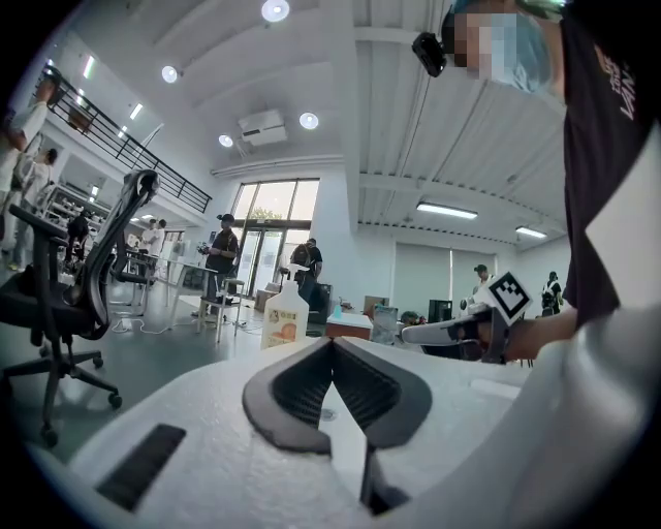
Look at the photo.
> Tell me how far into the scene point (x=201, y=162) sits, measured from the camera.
4.41 m
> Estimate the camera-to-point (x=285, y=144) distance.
4.63 m
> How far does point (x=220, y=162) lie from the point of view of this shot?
5.07 m
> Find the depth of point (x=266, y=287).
4.03 m
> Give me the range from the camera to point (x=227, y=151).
4.79 m
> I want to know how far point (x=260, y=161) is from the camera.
4.73 m
